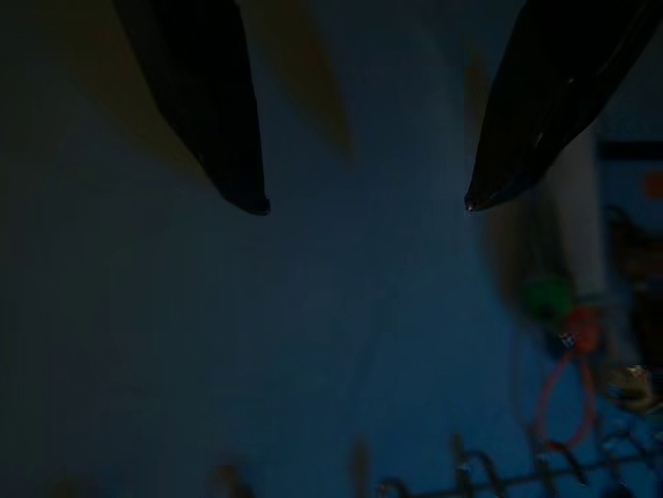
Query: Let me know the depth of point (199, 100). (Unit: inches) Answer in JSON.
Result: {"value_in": 2.9}
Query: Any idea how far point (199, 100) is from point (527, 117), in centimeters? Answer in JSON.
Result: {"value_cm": 6.4}
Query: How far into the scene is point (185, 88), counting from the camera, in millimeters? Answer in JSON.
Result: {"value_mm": 71}
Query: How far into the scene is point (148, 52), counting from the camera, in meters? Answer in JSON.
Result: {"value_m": 0.066}
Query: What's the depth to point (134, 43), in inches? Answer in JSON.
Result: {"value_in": 2.6}
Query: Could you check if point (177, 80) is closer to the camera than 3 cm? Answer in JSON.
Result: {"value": false}
